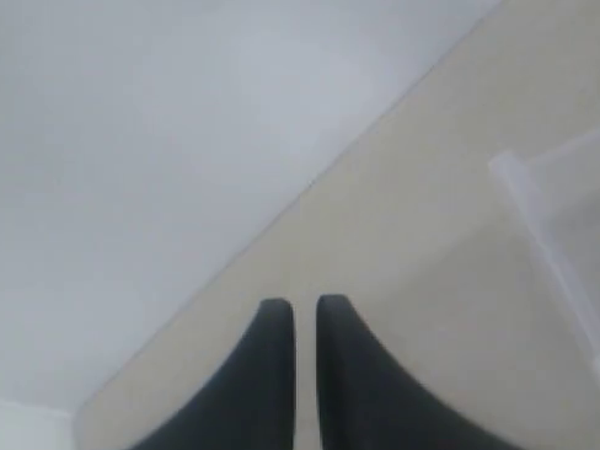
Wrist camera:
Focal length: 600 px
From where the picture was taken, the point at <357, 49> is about 49 centimetres away.
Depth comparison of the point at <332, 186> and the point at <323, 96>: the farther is the point at <332, 186>.
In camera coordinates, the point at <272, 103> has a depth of 49 centimetres.
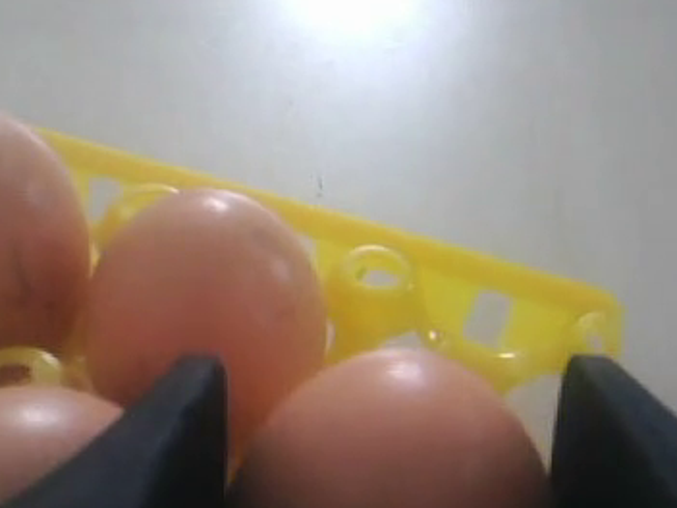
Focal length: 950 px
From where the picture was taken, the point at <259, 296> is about 14 centimetres away.
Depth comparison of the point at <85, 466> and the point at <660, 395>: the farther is the point at <660, 395>.
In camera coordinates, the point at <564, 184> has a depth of 29 centimetres.
